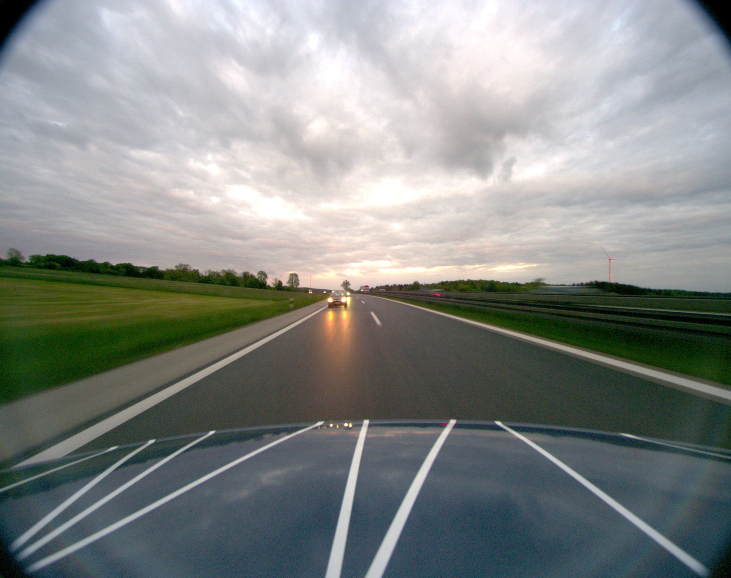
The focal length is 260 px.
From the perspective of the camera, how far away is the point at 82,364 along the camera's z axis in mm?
5492

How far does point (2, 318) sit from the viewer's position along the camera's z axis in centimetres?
1177

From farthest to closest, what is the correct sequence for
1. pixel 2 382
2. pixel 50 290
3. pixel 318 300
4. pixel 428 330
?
pixel 318 300
pixel 50 290
pixel 428 330
pixel 2 382

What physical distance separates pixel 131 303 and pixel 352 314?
18906mm

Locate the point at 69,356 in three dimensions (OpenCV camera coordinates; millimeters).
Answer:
(-6896, 1497, 5954)

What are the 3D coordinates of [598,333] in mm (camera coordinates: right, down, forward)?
(5386, 961, 5984)

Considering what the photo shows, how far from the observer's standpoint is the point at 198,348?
7883 mm

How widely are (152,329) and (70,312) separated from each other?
11286 mm

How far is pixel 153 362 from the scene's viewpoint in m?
6.43

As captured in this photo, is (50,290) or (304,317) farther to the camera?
(50,290)

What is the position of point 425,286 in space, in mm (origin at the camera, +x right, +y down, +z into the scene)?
(17063, -1718, 74716)

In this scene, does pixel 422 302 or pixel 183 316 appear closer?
pixel 183 316

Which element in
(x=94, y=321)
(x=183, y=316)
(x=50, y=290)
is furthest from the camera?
(x=50, y=290)

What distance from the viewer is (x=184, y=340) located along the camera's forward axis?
331 inches

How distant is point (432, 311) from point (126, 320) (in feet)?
59.7

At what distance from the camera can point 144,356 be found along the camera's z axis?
22.4 feet

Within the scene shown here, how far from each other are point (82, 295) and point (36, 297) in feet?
13.8

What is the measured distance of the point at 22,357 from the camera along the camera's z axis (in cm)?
547

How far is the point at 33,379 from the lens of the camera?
456 cm

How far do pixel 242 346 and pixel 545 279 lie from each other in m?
37.8

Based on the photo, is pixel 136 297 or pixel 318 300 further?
pixel 318 300

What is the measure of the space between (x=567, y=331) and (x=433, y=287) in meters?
68.0

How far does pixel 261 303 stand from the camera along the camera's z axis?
3456cm
